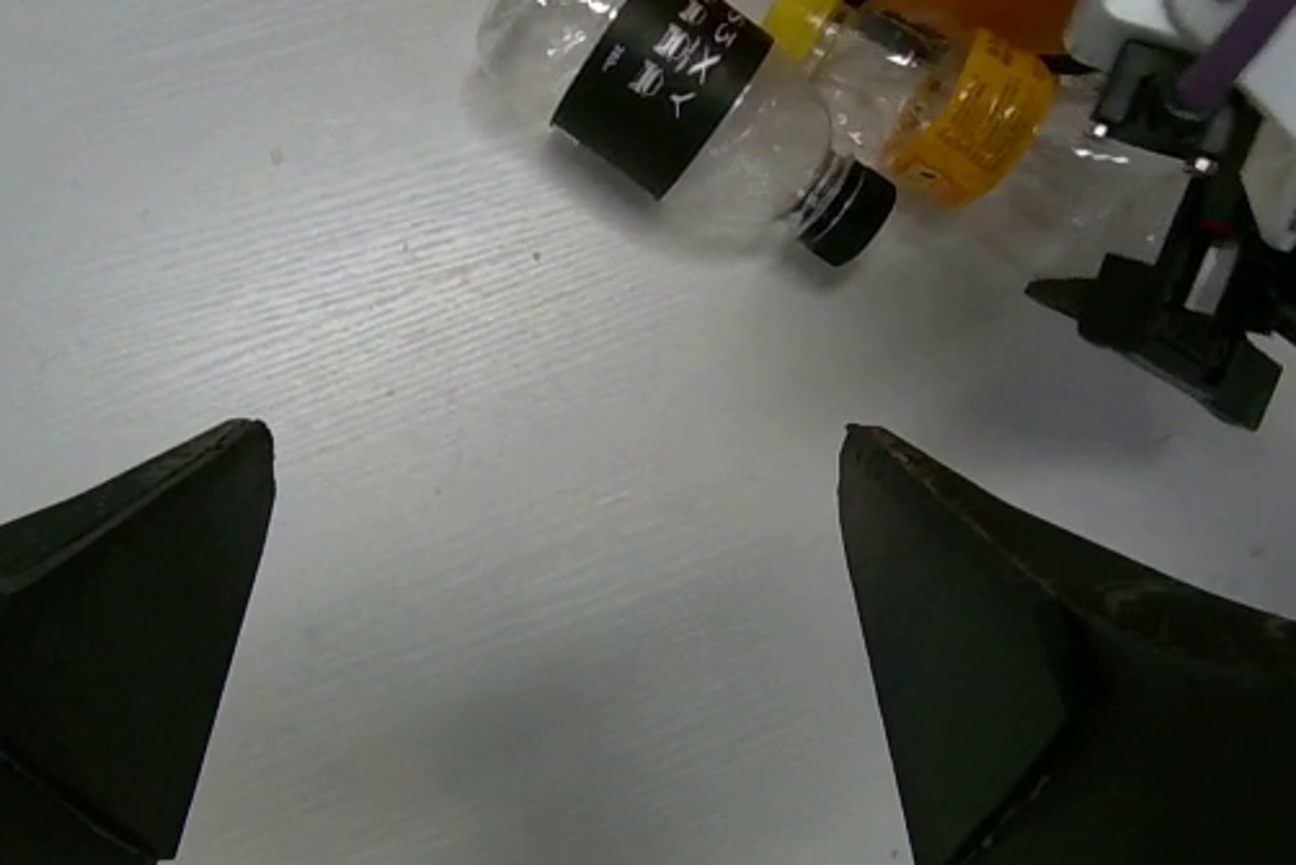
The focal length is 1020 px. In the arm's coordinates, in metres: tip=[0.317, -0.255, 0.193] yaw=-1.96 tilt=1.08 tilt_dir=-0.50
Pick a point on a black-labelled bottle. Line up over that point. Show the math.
Black-labelled bottle: at (610, 50)
Where the gripper would land: (467, 485)
Gap right in the picture ~ 0.034 m
Gap up in the picture ~ 0.124 m
Picture right, in the arm's axes = (cos(yaw), sin(yaw)) = (cos(-1.96), sin(-1.96)) = (-0.379, -0.925)
Picture up, in the arm's axes = (-sin(yaw), cos(yaw)) = (0.925, -0.379)
Move = gap right * picture right + gap up * picture up = 0.034 * (-0.379, -0.925) + 0.124 * (0.925, -0.379) = (0.102, -0.078) m
Target = tip + move = (0.317, -0.255) + (0.102, -0.078) = (0.419, -0.333) m
Distance to move = sqrt(0.102**2 + (-0.078)**2) = 0.128 m
Already lined up (within 0.02 m)? 0.128 >= 0.02, so no
